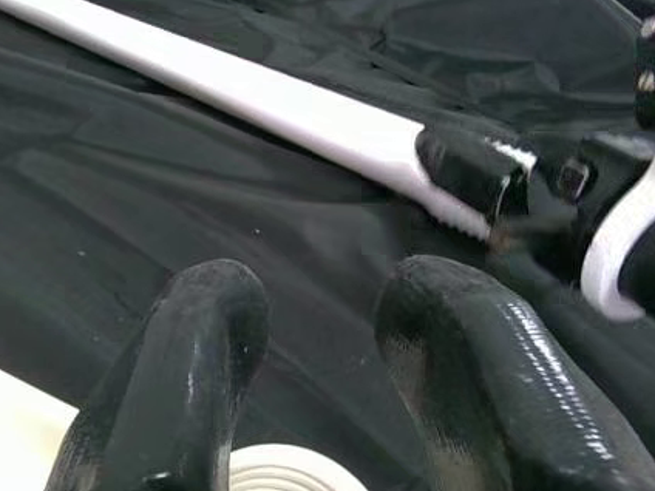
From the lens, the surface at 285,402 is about 22 centimetres away.
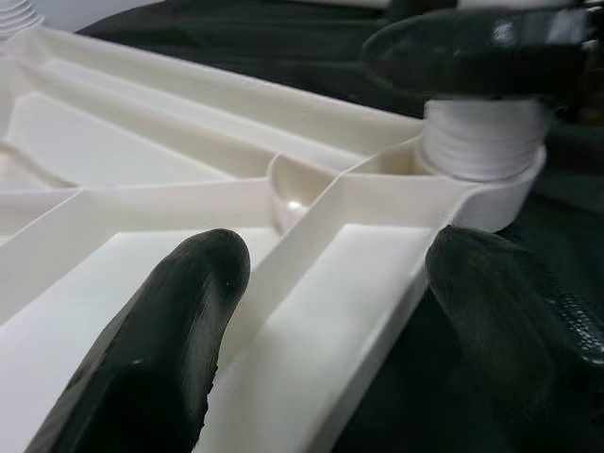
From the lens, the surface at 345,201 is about 16 centimetres away.
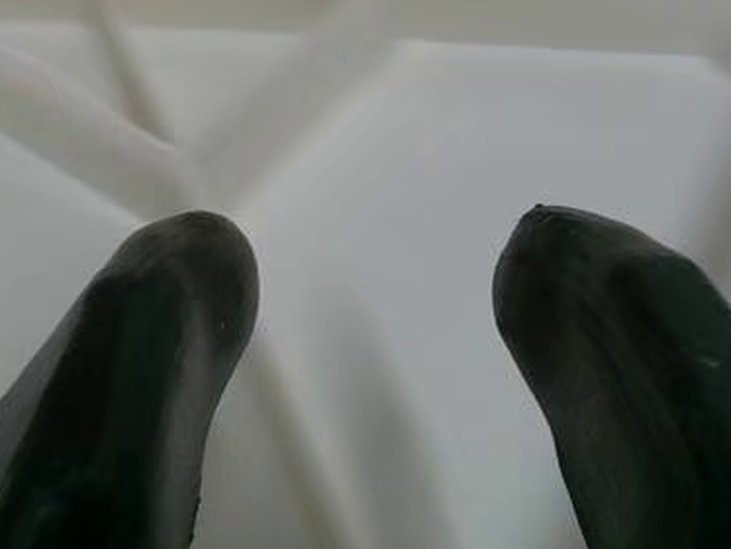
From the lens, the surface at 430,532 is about 12 centimetres away.
